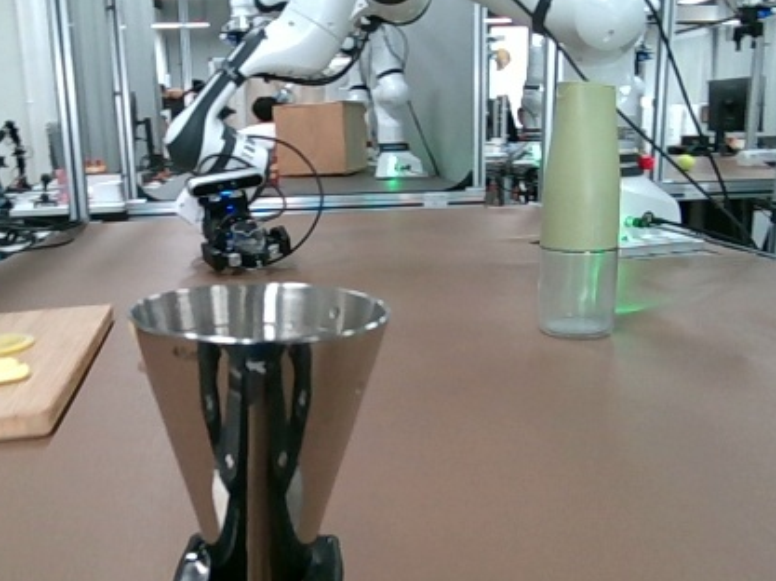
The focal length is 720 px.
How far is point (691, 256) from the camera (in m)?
1.060
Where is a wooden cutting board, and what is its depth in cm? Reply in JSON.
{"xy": [26, 408], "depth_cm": 49.8}
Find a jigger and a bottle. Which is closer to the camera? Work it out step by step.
Jigger: at (257, 367), depth ≈ 10.8 cm
Bottle: at (581, 177), depth ≈ 65.0 cm
Compare the depths: 10.8 < 65.0
Closer to the camera: jigger
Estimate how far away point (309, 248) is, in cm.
128.0
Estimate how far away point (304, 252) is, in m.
1.235
